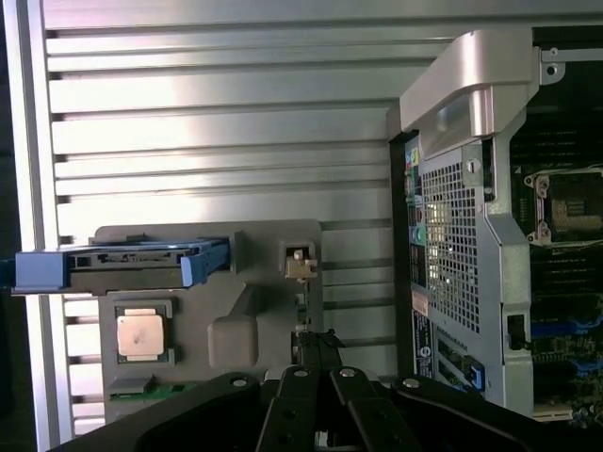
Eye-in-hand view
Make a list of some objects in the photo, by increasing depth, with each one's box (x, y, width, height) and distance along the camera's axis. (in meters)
silver computer case: [388, 28, 153, 387]; 0.224 m
green RAM module: [109, 383, 88, 19]; 0.344 m

